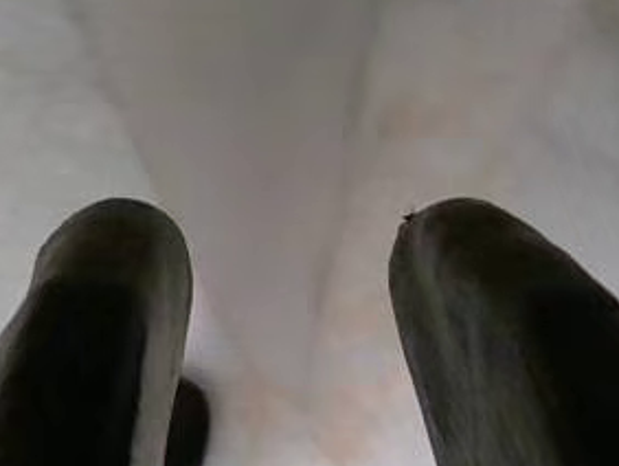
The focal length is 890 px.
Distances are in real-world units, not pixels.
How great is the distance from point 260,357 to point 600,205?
279 millimetres

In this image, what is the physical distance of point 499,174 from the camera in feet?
2.20

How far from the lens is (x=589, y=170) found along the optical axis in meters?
0.68

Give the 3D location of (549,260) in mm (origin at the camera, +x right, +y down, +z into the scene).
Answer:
(23, 3, 85)

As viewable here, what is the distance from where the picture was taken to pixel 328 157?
65.6cm

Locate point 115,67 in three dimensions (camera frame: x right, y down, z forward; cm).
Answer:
(-13.9, -11.7, 64.3)

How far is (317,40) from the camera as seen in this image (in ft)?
2.16

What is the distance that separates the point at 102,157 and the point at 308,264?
16.7 cm

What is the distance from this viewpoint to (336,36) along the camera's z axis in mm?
661

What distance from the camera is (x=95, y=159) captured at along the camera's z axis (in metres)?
0.64

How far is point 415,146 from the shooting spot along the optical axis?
2.178 ft

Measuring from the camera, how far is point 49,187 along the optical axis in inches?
24.95

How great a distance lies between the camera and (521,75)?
675 millimetres

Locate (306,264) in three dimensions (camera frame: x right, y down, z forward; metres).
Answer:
(-0.003, 0.024, 0.651)
